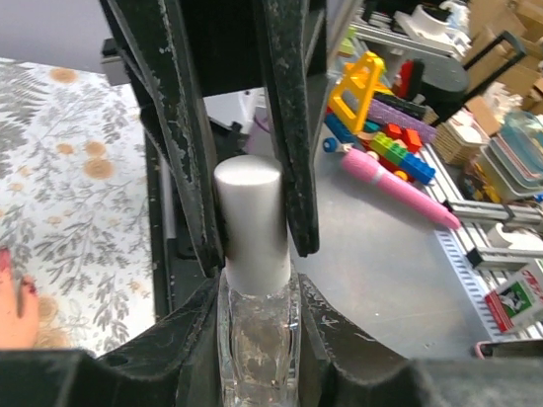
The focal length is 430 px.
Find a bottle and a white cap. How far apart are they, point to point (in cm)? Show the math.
Bottle: pixel (259, 298), depth ≈ 10.4 cm
White cap: pixel (247, 175), depth ≈ 9.3 cm
Gap in the image plane ≈ 2.9 cm
Depth gap = 10.4 − 9.3 = 1.1 cm
Distance = √(gap in the image plane² + depth gap²) = √(2.9² + 1.1²) = 3.1 cm
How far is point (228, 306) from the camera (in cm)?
10.9
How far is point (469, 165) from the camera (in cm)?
244.3
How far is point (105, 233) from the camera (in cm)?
52.3
